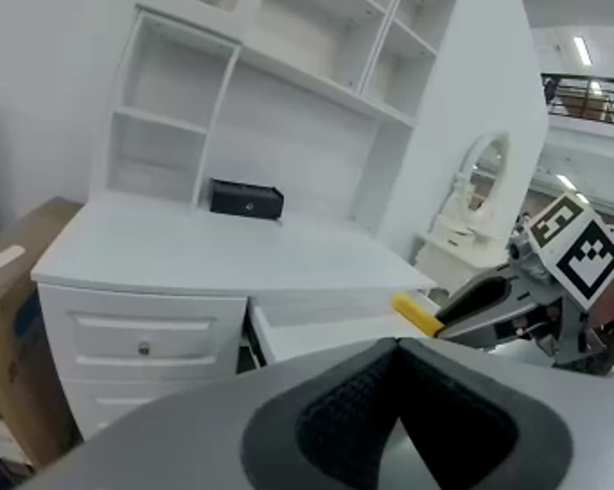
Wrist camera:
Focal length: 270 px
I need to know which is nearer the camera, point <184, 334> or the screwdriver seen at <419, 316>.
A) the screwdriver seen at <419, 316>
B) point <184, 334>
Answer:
A) the screwdriver seen at <419, 316>
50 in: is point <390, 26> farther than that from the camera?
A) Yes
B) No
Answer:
B) No
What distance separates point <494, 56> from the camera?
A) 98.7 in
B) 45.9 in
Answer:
B) 45.9 in
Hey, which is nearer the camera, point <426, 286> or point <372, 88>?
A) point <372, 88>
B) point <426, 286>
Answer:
B) point <426, 286>
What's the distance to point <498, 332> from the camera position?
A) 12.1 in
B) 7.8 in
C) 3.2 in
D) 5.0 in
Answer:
B) 7.8 in
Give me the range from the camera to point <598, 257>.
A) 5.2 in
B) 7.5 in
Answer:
A) 5.2 in
